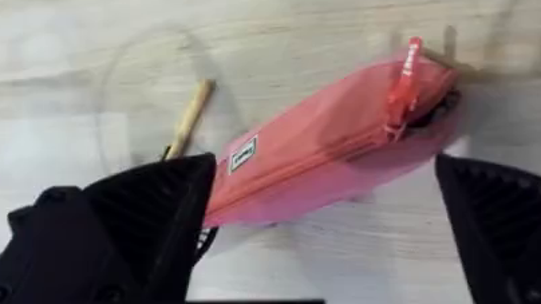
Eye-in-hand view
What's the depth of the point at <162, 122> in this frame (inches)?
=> ~19.6 in.
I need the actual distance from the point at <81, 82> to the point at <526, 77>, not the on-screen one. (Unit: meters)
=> ~0.444 m.
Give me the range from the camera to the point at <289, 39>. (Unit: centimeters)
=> ~40.7 cm.
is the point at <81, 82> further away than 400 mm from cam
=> Yes.
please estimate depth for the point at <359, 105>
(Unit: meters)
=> ~0.307 m.
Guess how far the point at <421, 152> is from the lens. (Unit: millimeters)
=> ~310 mm.
